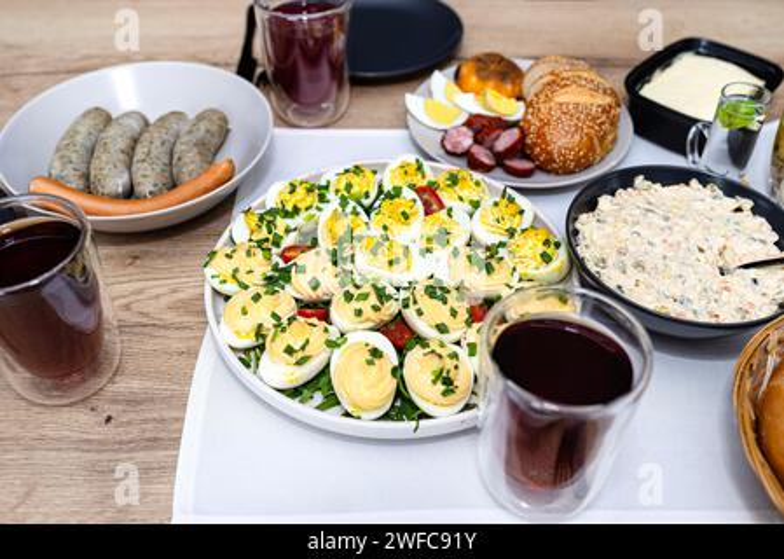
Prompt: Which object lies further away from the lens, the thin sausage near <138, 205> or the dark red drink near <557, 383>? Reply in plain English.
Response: The thin sausage is the farther one.

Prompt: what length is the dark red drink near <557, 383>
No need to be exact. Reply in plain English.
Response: My estimate is 4 inches.

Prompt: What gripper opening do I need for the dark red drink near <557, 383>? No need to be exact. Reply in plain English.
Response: It's about 3 inches across.

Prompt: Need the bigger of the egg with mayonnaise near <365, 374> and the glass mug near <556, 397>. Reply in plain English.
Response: It's the glass mug.

